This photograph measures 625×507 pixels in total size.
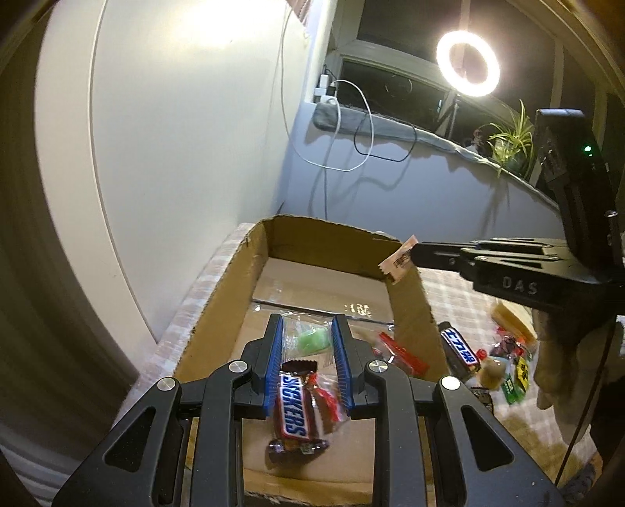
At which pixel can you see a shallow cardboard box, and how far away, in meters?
(219, 307), 0.170 meters

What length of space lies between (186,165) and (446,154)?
689mm

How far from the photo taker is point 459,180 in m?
0.614

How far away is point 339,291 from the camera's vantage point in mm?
272

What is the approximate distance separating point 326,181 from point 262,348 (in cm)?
66.9

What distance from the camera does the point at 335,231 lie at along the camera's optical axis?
277mm

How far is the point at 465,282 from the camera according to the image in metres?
0.337

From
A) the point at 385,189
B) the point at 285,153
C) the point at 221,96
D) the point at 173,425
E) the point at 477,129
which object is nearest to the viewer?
the point at 173,425

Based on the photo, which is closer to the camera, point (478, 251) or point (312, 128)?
point (478, 251)

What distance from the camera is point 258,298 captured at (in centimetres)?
24.0

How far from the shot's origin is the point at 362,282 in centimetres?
29.0

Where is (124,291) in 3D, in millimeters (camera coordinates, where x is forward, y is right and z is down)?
(136, -133, 23)

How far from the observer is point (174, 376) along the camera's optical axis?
0.109 metres

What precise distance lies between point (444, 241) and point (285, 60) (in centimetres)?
72.0

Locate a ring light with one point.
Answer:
[467,63]

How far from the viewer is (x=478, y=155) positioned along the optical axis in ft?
1.807

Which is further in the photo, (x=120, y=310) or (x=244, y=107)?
(x=244, y=107)

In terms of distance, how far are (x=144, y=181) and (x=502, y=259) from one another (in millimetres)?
233

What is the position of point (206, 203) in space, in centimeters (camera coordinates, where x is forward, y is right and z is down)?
(25.2, -11.6, -6.3)

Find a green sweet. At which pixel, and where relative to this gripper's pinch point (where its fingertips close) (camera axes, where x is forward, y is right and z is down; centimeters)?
[310, 339], offset (-1.6, 0.1, 0.5)

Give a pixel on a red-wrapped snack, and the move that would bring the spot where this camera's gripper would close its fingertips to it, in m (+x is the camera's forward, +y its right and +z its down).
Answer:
(402,353), offset (0.047, 0.078, 0.042)
